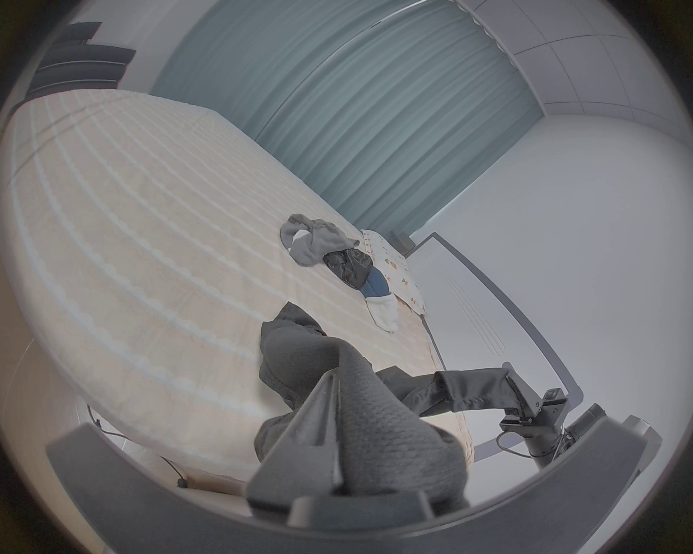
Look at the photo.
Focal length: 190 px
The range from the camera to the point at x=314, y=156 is 1.43 meters.
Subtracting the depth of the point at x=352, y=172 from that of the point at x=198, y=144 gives -1.02 meters.
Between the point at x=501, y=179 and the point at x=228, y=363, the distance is 2.01 meters.
